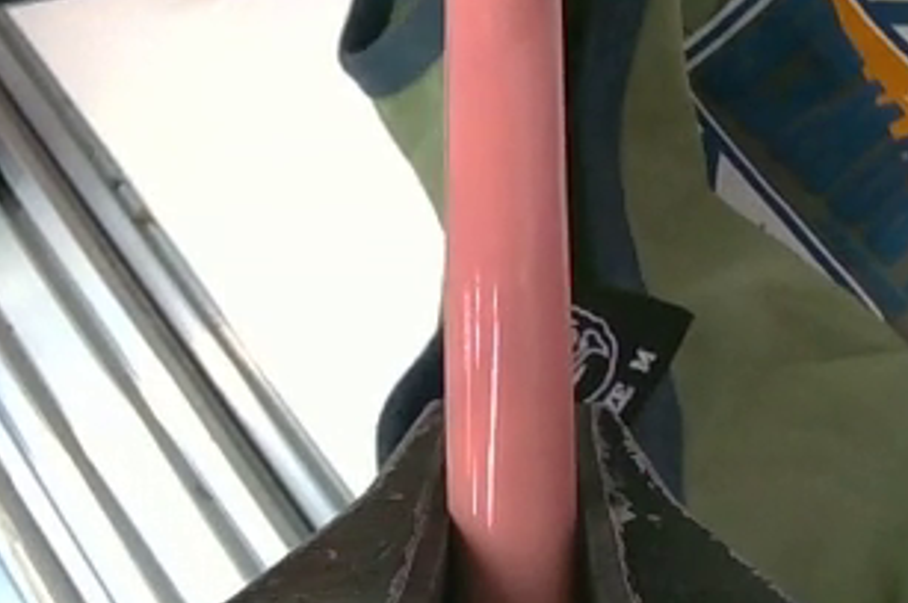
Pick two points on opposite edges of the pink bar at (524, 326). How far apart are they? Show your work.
Actual size ≈ 1.1 cm
Edge pixels: (447, 329), (568, 325)
Size in the image = √((568 - 447)² + (329 - 325)²) = 121 px
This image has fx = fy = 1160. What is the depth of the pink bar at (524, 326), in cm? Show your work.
Distance from the camera = focal length × actual size / size in the image = 1160 × 1.1 / 121 = 10.5 cm
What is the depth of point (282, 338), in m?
0.400
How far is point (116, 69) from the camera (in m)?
0.440
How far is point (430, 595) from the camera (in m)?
0.088
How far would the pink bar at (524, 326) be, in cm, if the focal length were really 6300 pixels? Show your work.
Distance from the camera = focal length × actual size / size in the image = 6300 × 1.1 / 121 = 57.3 cm
